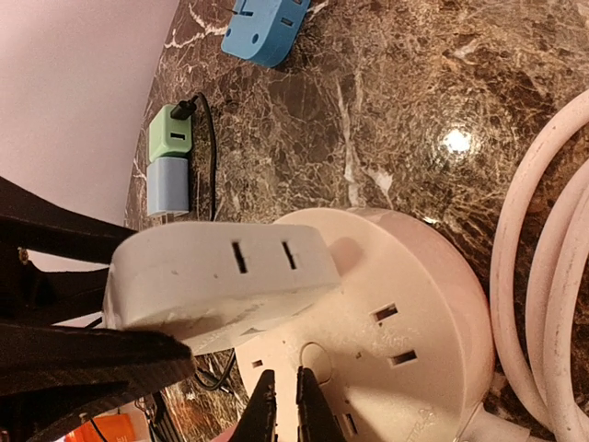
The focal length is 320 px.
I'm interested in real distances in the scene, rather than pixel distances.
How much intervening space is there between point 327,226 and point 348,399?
52 mm

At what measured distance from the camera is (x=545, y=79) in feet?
0.20

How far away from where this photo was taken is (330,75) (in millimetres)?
126

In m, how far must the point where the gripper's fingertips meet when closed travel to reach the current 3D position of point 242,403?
0.12

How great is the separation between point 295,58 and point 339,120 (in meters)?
0.05

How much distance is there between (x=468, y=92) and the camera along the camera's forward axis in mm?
82

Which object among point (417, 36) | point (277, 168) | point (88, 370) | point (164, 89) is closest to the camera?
point (88, 370)

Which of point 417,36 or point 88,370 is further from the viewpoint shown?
point 417,36

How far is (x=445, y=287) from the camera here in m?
0.07

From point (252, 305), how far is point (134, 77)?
41.0 centimetres

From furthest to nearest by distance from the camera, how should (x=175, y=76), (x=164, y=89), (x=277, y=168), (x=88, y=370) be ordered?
1. (x=164, y=89)
2. (x=175, y=76)
3. (x=277, y=168)
4. (x=88, y=370)

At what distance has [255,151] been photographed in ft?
0.56

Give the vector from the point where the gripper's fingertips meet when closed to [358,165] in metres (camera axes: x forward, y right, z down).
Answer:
(0.023, 0.027, -0.073)

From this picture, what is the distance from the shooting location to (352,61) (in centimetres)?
11.7

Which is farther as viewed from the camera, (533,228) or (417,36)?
(417,36)

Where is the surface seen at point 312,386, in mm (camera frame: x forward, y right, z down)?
(79, 7, 46)

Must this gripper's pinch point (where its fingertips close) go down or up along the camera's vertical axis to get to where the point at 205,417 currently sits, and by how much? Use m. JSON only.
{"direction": "down", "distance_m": 0.117}

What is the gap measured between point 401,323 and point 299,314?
0.04m

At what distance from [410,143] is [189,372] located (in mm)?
97

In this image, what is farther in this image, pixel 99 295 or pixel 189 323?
pixel 99 295

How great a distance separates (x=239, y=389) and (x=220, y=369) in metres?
0.03

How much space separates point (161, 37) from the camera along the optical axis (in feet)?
1.10

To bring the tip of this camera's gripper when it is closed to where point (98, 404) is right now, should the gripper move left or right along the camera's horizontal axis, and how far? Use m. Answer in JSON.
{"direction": "left", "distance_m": 0.048}

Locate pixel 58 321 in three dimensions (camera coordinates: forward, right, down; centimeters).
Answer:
(8.8, -8.1, 3.6)

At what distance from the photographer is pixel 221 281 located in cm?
6.1

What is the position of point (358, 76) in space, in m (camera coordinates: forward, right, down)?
(0.115, 0.029, -0.058)

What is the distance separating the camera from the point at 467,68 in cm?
8.1
